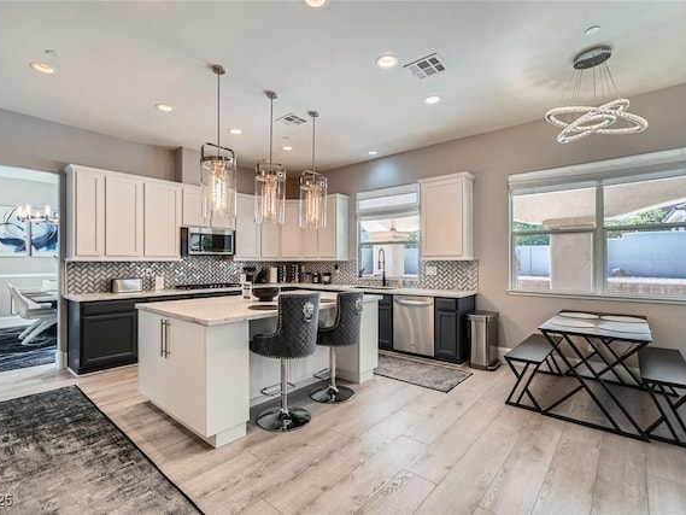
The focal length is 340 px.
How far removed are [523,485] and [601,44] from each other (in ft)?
10.6

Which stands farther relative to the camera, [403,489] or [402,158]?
[402,158]

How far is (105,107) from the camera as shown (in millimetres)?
3665

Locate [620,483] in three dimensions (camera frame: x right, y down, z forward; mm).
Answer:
(1628, 1327, 2069)

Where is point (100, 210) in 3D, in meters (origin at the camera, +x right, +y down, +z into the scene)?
(-3.04, -0.59, 4.14)

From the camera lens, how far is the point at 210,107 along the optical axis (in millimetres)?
3738

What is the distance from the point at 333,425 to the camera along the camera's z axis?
2712 mm

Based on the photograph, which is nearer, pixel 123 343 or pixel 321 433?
pixel 321 433

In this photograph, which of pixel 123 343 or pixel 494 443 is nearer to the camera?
pixel 494 443

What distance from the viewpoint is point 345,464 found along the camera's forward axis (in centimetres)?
219

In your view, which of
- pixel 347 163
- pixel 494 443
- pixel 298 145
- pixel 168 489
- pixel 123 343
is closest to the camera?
pixel 168 489

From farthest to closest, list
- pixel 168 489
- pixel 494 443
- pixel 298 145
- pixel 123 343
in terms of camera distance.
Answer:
pixel 298 145
pixel 123 343
pixel 494 443
pixel 168 489

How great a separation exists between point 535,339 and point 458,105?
267 centimetres

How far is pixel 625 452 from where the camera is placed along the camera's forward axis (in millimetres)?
2388

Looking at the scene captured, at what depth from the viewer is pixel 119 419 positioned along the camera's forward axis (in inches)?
108

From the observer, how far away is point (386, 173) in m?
5.65

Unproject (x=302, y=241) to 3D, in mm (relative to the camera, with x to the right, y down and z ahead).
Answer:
(-791, -300, 6470)

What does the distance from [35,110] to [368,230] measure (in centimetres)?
466

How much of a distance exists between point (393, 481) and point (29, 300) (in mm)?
5872

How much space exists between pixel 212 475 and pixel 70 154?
429 centimetres

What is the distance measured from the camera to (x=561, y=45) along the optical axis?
2756 millimetres

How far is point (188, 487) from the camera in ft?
6.33

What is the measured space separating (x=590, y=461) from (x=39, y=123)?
6.23 m
